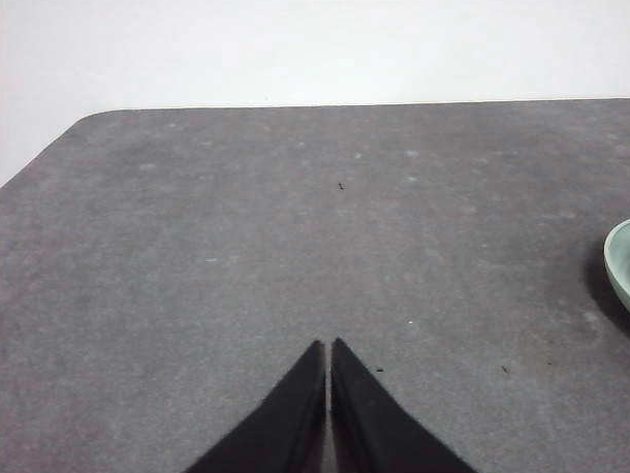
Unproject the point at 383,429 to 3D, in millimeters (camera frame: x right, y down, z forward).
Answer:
(12, 32, 79)

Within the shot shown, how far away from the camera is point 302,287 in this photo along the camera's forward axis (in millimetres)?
340

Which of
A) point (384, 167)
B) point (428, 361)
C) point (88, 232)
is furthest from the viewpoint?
point (384, 167)

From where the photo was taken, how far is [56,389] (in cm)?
26.6

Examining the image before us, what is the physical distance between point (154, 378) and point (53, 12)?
567mm

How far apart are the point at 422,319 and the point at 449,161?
274 millimetres

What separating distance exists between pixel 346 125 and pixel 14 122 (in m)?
0.474

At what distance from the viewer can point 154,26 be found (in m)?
0.638

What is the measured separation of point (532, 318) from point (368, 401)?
25.8 centimetres

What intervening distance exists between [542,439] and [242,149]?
441 millimetres

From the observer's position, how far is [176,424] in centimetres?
24.5

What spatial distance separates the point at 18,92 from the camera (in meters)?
0.668

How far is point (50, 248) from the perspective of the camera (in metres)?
0.388

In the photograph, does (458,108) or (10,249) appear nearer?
(10,249)

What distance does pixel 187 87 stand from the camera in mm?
681

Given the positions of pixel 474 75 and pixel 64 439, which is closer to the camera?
pixel 64 439

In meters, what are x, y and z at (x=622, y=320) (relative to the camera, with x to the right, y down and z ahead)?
(0.203, 0.056, 0.304)

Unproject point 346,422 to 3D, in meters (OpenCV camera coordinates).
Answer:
(0.006, 0.036, 0.090)

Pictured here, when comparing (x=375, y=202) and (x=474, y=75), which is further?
(x=474, y=75)

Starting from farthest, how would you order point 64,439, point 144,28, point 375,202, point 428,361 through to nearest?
point 144,28 > point 375,202 > point 428,361 > point 64,439

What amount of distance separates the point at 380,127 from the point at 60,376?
18.86 inches

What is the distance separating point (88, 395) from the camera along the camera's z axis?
262 mm

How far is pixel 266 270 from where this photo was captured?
0.359 meters
